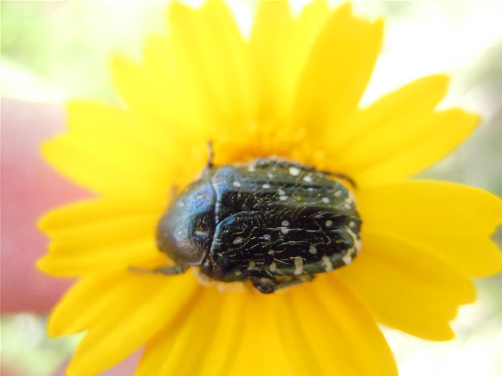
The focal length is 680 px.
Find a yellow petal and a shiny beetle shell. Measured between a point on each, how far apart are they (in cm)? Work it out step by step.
Yellow petal: at (122, 153), depth ≈ 4.0 cm
Shiny beetle shell: at (263, 224), depth ≈ 3.6 cm
Gap in the image plane ≈ 0.9 cm
Depth gap = 4.0 − 3.6 = 0.4 cm
Straight-line distance = √(gap in the image plane² + depth gap²) = √(0.9² + 0.4²) = 1.0 cm
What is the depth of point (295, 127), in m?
0.039
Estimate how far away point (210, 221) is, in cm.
3.8
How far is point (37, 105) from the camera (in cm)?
5.1
